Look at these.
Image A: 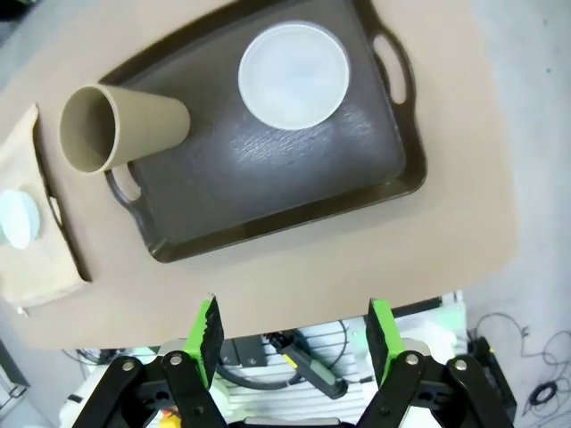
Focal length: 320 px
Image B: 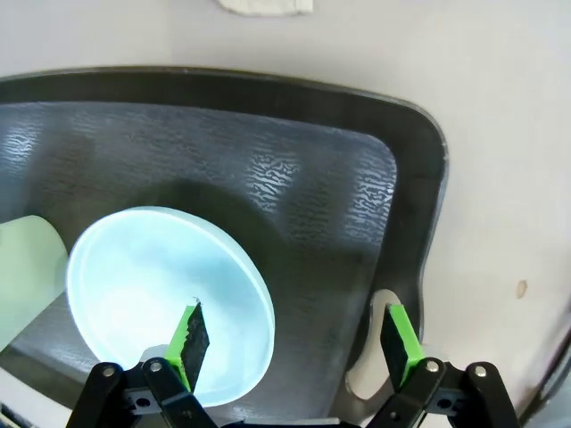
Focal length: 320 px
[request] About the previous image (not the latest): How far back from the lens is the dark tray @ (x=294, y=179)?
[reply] 400 mm
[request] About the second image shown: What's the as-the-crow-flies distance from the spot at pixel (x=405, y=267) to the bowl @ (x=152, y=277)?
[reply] 133 mm
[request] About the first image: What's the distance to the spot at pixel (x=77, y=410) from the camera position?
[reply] 600 mm
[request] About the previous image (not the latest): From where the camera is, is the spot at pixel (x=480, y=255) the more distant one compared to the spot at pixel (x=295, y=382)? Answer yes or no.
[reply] no
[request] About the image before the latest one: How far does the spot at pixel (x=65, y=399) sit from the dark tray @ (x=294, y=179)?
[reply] 3446 mm
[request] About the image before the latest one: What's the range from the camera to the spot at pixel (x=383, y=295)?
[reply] 432 mm
